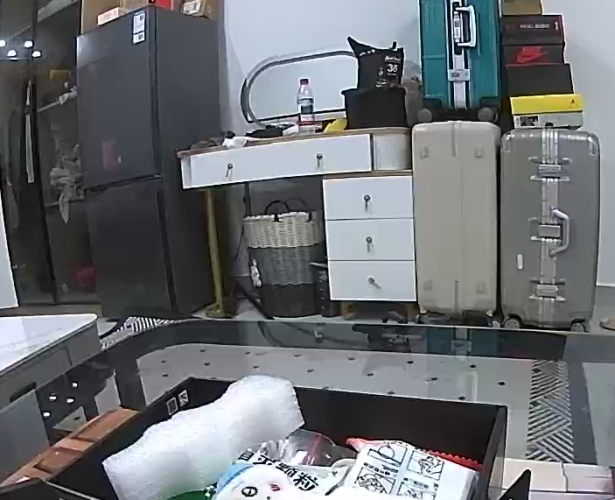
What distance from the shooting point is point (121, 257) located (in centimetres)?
245.3

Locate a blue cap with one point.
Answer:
[220,482]

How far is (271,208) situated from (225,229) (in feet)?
0.80

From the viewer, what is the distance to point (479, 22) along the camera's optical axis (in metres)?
1.75

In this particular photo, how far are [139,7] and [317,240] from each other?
1.43 m

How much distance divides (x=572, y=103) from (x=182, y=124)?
1616mm

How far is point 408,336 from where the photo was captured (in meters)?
0.59

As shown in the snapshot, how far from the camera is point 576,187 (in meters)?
1.63

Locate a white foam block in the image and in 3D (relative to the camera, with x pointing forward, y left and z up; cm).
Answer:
(206, 440), at (21.0, 4.3, -7.6)

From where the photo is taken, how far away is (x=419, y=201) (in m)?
1.89

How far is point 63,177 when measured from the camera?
261.9cm

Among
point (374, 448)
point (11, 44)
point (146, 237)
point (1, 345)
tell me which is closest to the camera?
point (374, 448)

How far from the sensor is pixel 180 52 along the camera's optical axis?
234.4 centimetres

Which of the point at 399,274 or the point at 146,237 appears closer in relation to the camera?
the point at 399,274

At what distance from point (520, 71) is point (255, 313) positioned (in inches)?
58.91

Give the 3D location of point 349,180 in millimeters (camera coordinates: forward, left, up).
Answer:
(1993, -149, 258)

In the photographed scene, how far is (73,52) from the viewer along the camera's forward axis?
246.8 centimetres

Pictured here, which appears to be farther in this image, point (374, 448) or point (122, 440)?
point (122, 440)

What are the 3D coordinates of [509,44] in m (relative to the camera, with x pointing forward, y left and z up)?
(1.806, -0.697, 0.800)
